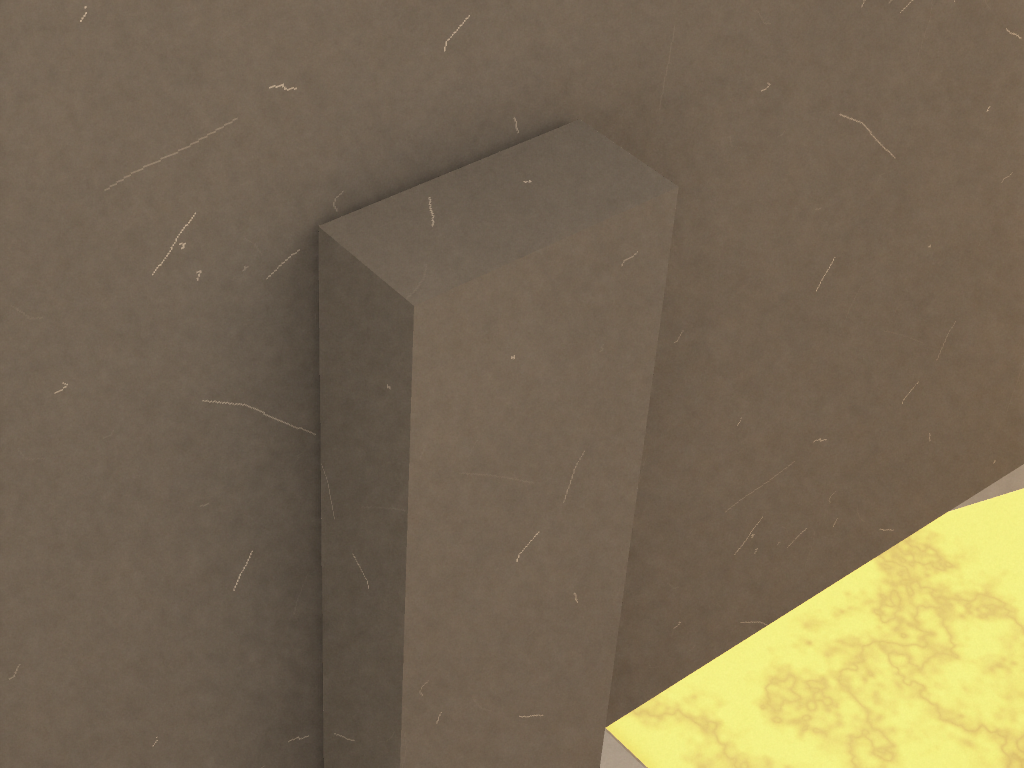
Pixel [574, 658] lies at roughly 38.4 cm from the camera.
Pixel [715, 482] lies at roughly 43.9 cm from the camera.
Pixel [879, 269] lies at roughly 43.5 cm from the camera.
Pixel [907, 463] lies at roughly 50.1 cm from the camera.
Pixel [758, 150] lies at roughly 37.7 cm from the camera.
